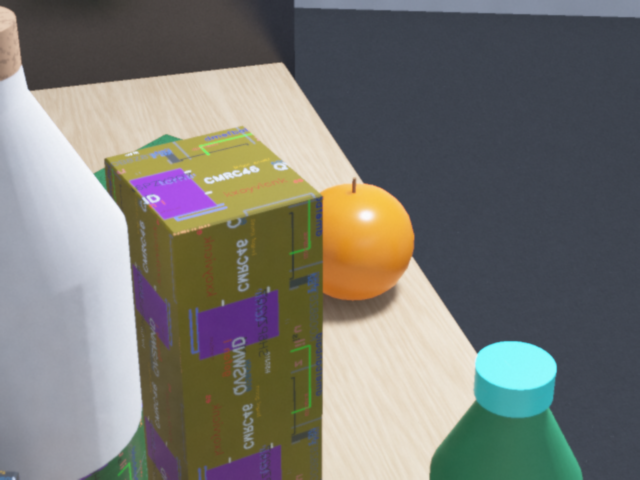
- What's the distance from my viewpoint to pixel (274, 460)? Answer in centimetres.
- 61.3cm
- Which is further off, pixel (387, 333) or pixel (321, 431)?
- pixel (387, 333)
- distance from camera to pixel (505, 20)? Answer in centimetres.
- 380.4cm
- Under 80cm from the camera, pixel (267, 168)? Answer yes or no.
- yes
